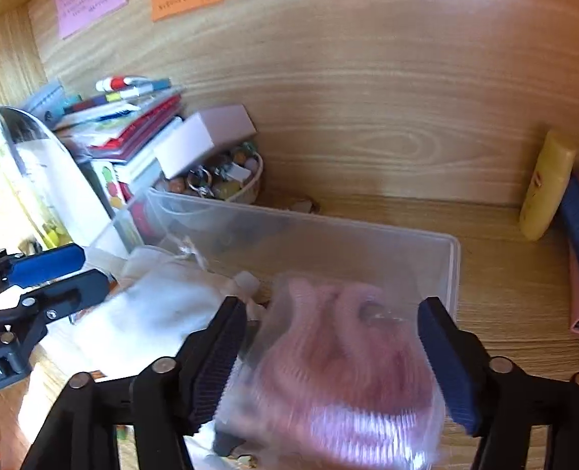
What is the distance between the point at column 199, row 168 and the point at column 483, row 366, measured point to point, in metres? Roughly 0.266 metres in a straight line.
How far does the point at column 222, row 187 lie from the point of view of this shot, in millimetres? Estimated at 272 millimetres.
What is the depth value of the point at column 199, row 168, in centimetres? Around 27.5 centimetres.
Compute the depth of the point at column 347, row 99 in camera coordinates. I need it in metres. The point at column 347, row 99 sits about 0.255 metres away.
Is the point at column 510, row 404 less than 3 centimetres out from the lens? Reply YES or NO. NO
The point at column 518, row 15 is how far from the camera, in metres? Roughly 0.145 metres from the viewpoint.
